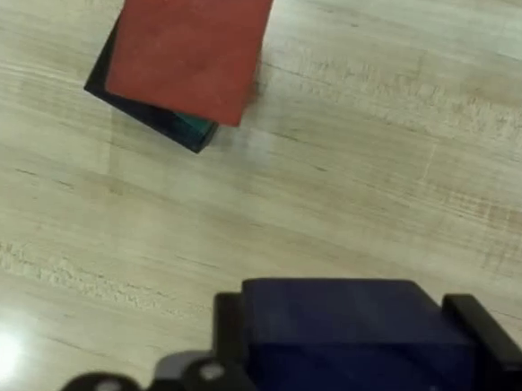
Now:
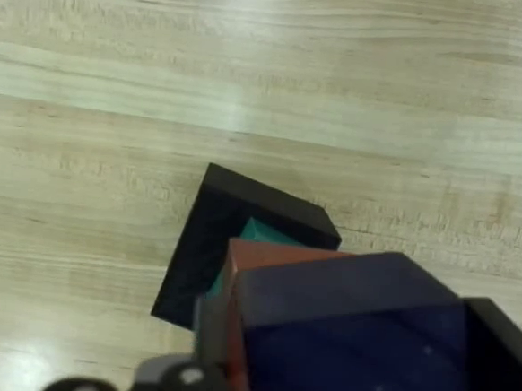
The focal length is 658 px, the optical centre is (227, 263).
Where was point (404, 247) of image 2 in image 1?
[329, 93]
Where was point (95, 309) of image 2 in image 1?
[41, 121]
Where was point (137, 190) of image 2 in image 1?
[92, 8]
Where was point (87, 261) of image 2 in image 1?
[39, 72]
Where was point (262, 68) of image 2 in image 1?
out of view
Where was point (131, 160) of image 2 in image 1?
out of view
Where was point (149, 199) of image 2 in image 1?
[102, 18]
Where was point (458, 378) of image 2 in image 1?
on the gripper
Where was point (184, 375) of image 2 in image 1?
on the gripper
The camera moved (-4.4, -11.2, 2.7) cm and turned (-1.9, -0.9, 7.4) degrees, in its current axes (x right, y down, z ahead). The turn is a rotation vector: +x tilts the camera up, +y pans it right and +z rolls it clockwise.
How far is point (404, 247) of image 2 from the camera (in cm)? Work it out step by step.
Same point in image 1: (329, 93)
Lens distortion: small
With the camera's turn undone = (329, 93) rotated by (1.9, 0.9, -7.4) degrees = (316, 57)
Shift in y = 57 - 247 = -190 px
Pixels from centre = 57 - 263 = -206 px
Depth = (focal length × move down - pixels from centre × move ahead) / shift = (658 × (-11.2) - (-206) × 2.7) / (-190) = (-7369.6 - (-556.2)) / (-190) = -6813.4 / (-190) = 35.9 cm
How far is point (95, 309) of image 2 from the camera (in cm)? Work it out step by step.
Same point in image 1: (41, 121)
Lens distortion: small
With the camera's turn undone = (41, 121) rotated by (1.9, 0.9, -7.4) degrees = (33, 123)
Shift in y = 123 - 309 = -186 px
Pixels from centre = 123 - 263 = -140 px
Depth = (focal length × move down - pixels from centre × move ahead) / shift = (658 × (-11.2) - (-140) × 2.7) / (-186) = (-7369.6 - (-378)) / (-186) = -6991.6 / (-186) = 37.6 cm
